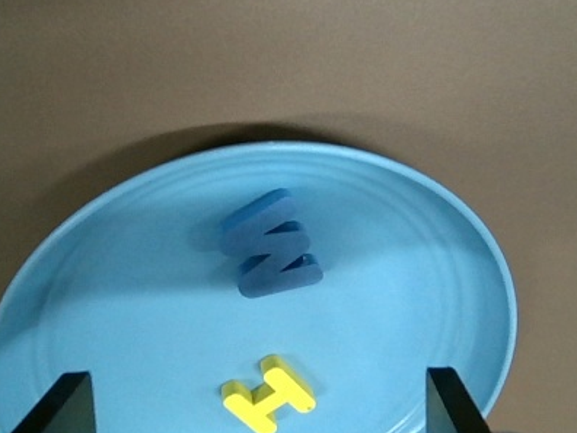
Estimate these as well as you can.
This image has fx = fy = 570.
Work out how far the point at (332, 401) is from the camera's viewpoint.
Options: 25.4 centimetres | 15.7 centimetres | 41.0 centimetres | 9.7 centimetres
25.4 centimetres
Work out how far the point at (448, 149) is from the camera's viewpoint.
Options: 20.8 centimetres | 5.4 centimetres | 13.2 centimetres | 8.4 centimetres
20.8 centimetres
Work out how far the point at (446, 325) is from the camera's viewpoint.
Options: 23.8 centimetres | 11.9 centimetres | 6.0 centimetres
23.8 centimetres
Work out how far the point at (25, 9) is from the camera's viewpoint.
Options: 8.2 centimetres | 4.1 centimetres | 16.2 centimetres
16.2 centimetres
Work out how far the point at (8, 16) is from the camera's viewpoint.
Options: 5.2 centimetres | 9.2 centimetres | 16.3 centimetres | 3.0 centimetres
16.3 centimetres
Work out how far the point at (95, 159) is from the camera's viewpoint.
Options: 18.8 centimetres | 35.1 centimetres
18.8 centimetres
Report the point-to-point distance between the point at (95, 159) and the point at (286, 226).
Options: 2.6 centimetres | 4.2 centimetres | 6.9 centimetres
6.9 centimetres
